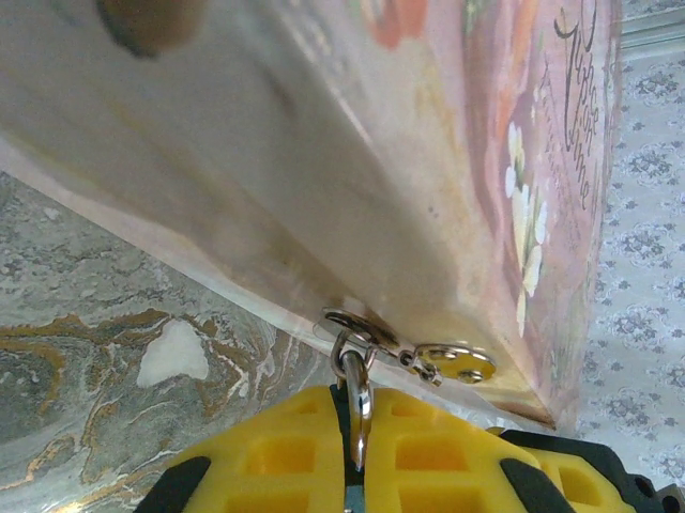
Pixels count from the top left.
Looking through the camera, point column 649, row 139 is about 0.598 metres away.
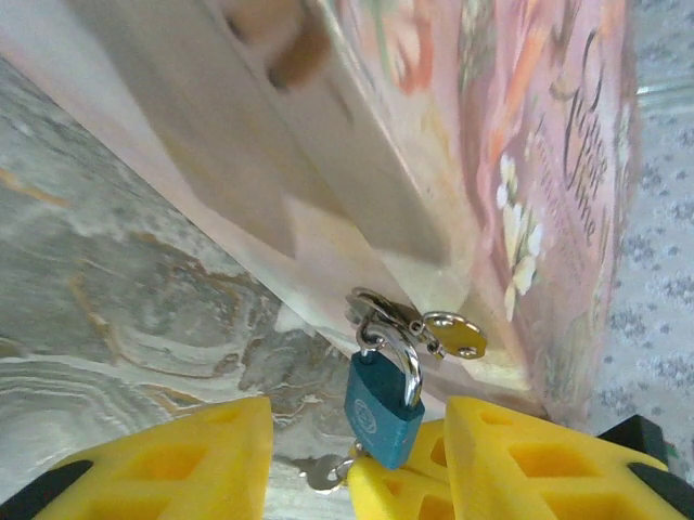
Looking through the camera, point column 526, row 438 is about 0.071 metres away.
